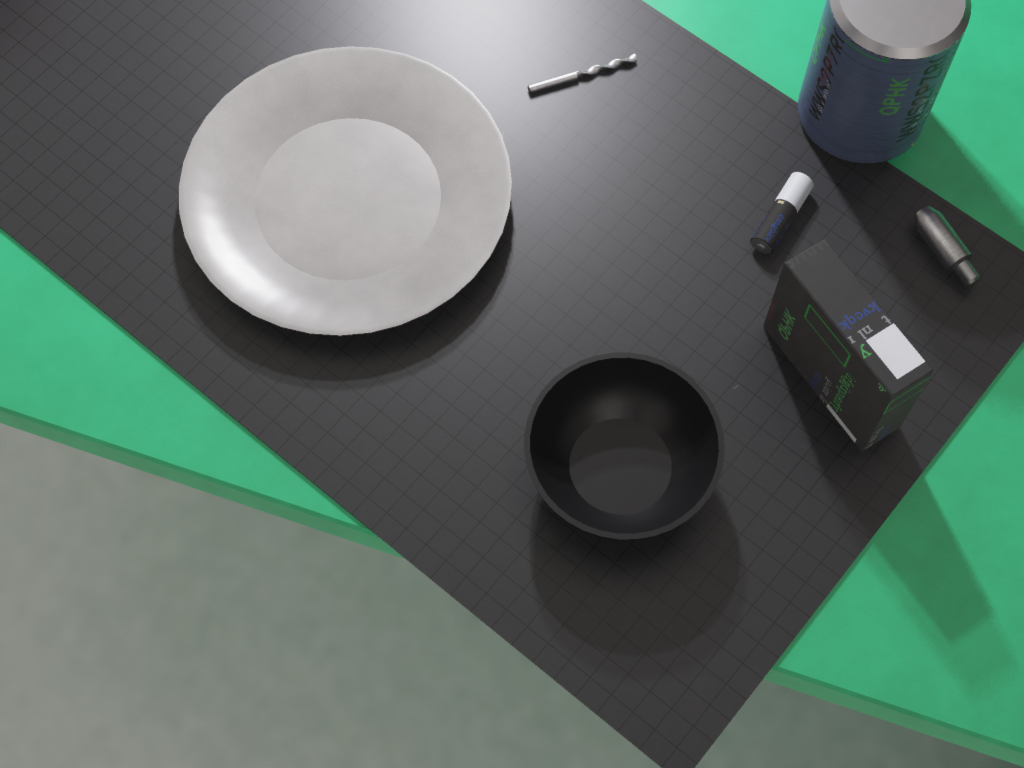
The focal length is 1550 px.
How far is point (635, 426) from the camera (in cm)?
82.8
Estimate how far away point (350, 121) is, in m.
0.906
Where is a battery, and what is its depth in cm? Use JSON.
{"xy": [782, 213], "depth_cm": 86.8}
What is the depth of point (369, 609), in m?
1.670
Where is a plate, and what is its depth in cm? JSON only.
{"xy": [345, 190], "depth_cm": 88.7}
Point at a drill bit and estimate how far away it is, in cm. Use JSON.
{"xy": [578, 74], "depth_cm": 91.8}
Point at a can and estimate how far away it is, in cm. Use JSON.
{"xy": [878, 74], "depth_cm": 81.4}
